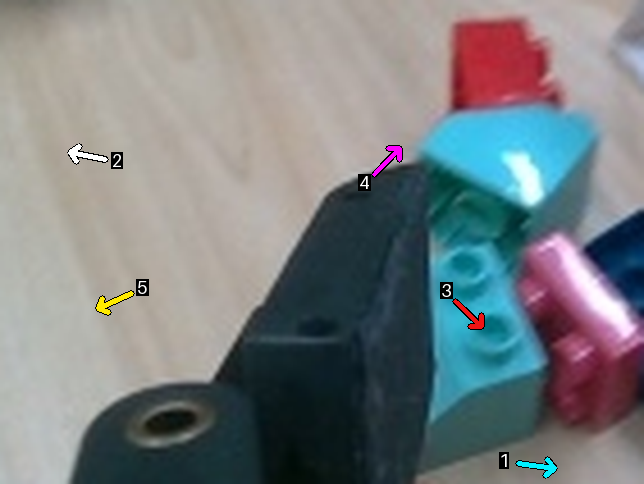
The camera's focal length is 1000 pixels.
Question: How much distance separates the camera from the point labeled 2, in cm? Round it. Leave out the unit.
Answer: 27

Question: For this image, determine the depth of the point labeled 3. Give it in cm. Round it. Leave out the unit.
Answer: 19

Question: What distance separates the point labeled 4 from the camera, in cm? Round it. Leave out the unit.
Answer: 26

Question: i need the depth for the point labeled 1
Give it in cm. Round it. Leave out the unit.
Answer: 20

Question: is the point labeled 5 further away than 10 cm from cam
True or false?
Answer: true

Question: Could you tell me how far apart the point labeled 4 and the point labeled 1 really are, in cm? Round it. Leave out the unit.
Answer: 10

